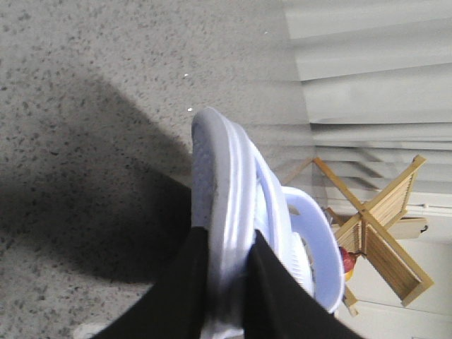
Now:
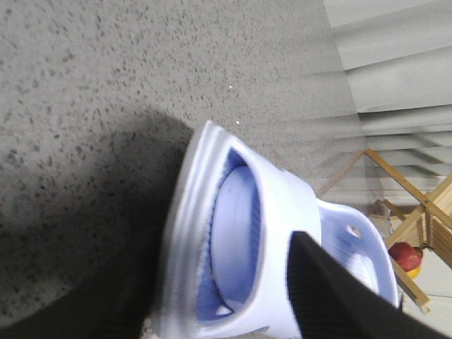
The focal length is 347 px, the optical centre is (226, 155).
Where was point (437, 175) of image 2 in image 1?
[376, 188]
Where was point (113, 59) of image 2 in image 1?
[69, 27]
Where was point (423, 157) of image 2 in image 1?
[365, 170]
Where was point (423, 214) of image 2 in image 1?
[359, 222]
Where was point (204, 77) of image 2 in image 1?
[160, 60]
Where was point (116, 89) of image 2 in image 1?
[69, 55]
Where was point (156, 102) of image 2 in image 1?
[109, 75]
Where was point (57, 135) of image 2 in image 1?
[5, 88]
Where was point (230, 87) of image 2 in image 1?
[186, 75]
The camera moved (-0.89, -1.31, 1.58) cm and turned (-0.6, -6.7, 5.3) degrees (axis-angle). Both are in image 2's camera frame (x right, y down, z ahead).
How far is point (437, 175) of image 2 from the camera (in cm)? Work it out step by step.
Match in image 1: (376, 188)
Lens distortion: small
Corrected for the turn = (376, 188) rotated by (0.6, 6.7, -5.3) degrees = (429, 169)
Disparity in x = 429 - 437 = -8 px, too small to triangulate
Depth by eye ~ 114.2 cm
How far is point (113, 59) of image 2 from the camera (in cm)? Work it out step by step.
Match in image 1: (69, 27)
Lens distortion: small
Corrected for the turn = (69, 27) rotated by (0.6, 6.7, -5.3) degrees = (104, 41)
Disparity in y = 41 - 59 = -18 px
Pixels from centre = 41 - 155 = -114 px
Depth = (focal length * move down - pixels from centre * move ahead) / disparity = (347 * (-1.31) - (-114) * 1.58) / (-18) = (-454.57 - (-180.12)) / (-18) = -274.45 / (-18) = 15.2 cm
